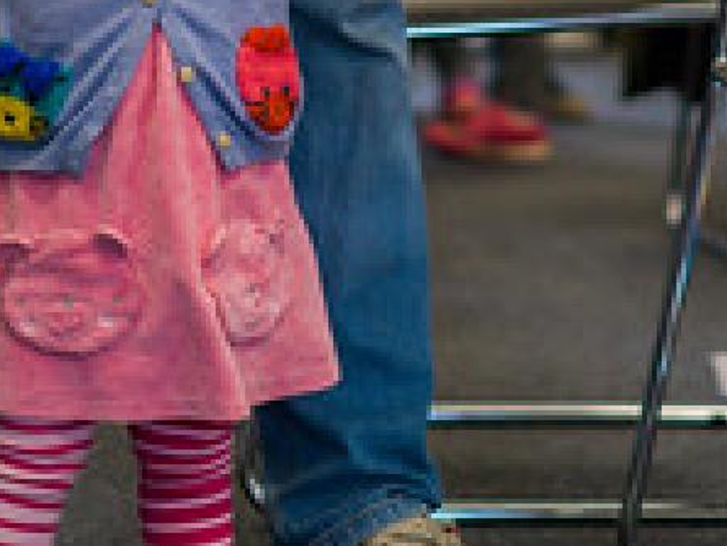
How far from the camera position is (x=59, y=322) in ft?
8.55

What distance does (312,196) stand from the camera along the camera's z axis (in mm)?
2913

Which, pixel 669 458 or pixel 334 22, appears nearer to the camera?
pixel 334 22

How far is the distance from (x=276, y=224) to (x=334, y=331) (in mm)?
212

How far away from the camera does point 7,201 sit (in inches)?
105

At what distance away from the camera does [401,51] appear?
296cm

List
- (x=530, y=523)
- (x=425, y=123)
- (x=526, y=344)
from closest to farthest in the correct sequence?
1. (x=530, y=523)
2. (x=526, y=344)
3. (x=425, y=123)

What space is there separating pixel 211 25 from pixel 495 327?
235cm

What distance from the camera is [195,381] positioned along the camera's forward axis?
8.62 ft

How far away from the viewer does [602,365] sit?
463 centimetres

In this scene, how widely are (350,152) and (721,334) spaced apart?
2.09 m

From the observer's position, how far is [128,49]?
263cm

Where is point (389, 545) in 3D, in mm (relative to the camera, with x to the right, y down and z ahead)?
(17, 176, 2846)

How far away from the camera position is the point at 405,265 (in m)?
2.94

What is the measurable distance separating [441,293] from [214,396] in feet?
9.07

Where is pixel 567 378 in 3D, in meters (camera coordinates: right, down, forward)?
(0.21, 0.11, 4.51)

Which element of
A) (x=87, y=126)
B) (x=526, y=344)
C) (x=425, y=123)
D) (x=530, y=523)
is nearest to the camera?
(x=87, y=126)

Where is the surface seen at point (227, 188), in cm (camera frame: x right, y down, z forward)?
(-8, -5, 268)

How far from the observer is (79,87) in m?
2.62

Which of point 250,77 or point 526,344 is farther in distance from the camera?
point 526,344

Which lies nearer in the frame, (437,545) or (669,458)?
(437,545)

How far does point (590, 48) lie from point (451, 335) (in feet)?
19.4

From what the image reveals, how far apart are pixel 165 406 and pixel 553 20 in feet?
3.06
